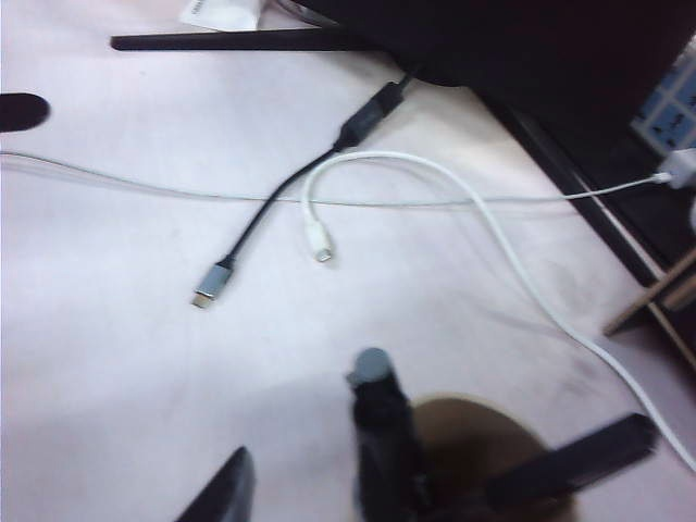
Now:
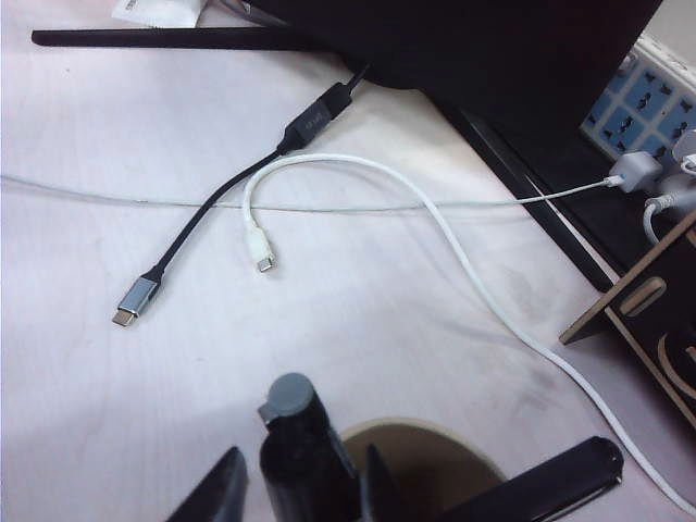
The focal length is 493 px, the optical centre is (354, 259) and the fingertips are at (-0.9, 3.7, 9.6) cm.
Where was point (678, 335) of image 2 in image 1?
out of view
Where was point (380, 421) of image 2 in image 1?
[439, 395]
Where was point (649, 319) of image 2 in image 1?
[692, 313]
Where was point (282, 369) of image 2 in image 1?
[339, 350]
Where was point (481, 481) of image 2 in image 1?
[526, 451]
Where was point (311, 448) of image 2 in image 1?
[394, 407]
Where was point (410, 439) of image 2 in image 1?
[465, 414]
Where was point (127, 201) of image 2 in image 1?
[200, 195]
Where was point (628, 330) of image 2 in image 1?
[671, 324]
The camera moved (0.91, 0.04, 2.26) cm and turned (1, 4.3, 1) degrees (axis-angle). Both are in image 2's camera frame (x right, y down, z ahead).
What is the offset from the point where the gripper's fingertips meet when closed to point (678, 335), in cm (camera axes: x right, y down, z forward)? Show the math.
Same point in image 1: out of view, so can't triangulate
Depth ~ 24.2 cm
Right of the camera = (x - centre x) * depth / focal length = (678 - 354) * 24.2 / 493 = 15.9 cm
Down from the camera = (y - centre y) * depth / focal length = (335 - 259) * 24.2 / 493 = 3.7 cm
Offset = (right, down, depth) - fingertips = (15.9, 3.7, 24.2) - (-0.9, 3.7, 9.6) = (16.8, 0.0, 14.6) cm
Is that point where the fingertips would close? no
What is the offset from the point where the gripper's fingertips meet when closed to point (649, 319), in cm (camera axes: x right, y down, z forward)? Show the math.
Same point in image 1: (692, 313)
Lens distortion: small
Without the rotation = (692, 313) rotated by (-1, -4.3, -1) degrees = (642, 314)
Shift in x = 642 - 649 = -7 px, too small to triangulate
Depth ~ 25.9 cm
Right of the camera = (x - centre x) * depth / focal length = (649 - 354) * 25.9 / 493 = 15.5 cm
Down from the camera = (y - centre y) * depth / focal length = (319 - 259) * 25.9 / 493 = 3.2 cm
Offset = (right, down, depth) - fingertips = (15.5, 3.2, 25.9) - (-0.9, 3.7, 9.6) = (16.4, -0.5, 16.3) cm
Is that point where the fingertips would close? no
